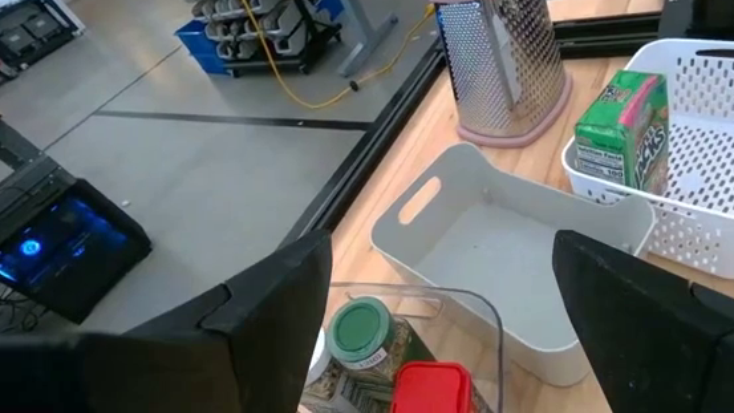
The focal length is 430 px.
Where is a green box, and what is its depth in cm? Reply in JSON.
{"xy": [623, 128], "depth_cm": 30.2}
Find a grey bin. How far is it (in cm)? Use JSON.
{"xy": [483, 241], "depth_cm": 42.7}
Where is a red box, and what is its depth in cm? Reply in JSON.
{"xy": [430, 388], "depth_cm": 25.8}
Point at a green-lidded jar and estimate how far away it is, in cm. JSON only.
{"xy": [361, 332], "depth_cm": 27.4}
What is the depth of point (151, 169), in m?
2.833
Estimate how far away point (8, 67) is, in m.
5.205
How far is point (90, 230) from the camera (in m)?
2.010
